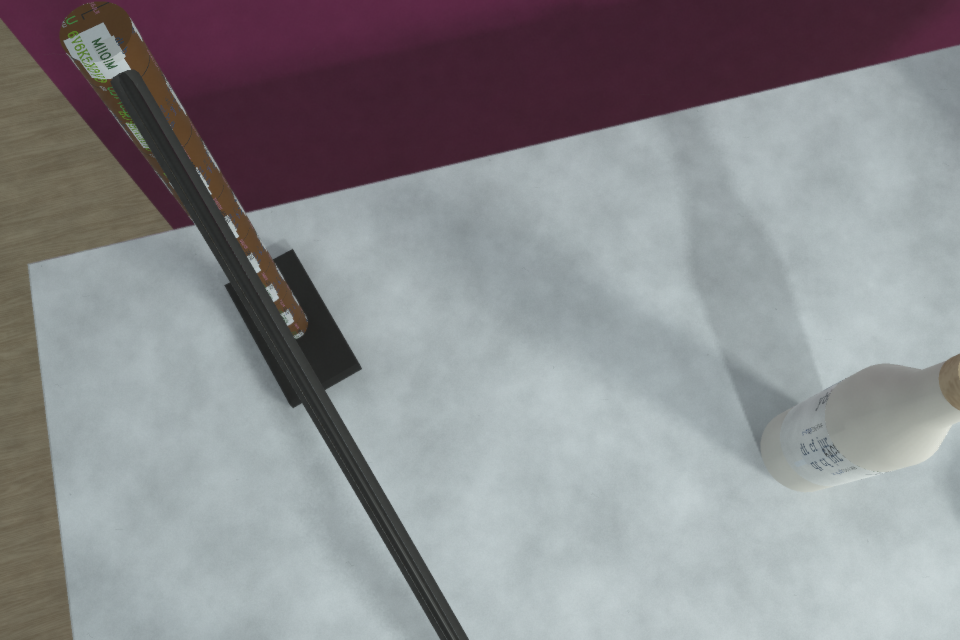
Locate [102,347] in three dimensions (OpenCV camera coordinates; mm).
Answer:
(-282, 21, 628)

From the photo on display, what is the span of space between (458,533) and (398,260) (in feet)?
0.693

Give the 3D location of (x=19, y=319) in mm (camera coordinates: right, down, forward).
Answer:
(-764, -1, 1395)

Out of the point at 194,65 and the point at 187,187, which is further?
the point at 194,65

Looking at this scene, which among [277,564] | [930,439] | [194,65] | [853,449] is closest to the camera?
[930,439]

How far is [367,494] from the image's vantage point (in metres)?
0.341

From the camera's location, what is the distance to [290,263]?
0.634 metres

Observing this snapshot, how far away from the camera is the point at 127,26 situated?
293mm

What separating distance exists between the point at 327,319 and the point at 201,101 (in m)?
0.443

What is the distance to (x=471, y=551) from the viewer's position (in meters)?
0.588

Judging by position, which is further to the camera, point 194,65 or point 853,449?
point 194,65

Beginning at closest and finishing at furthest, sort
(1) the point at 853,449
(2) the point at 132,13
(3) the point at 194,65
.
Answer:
(1) the point at 853,449 → (2) the point at 132,13 → (3) the point at 194,65

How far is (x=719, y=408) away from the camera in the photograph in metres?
0.622

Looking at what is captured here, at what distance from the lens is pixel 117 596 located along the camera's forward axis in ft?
1.888

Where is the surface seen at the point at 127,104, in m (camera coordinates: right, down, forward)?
(-0.127, -0.078, 0.303)

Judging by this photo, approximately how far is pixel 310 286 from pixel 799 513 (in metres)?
0.392

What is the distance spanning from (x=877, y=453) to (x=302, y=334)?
0.387m

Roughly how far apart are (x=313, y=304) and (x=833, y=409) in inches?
14.25

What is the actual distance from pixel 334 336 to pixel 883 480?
412 millimetres

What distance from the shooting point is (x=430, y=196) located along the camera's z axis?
67.0 centimetres

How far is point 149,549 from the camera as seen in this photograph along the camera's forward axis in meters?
0.585

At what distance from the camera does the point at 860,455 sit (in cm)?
48.1
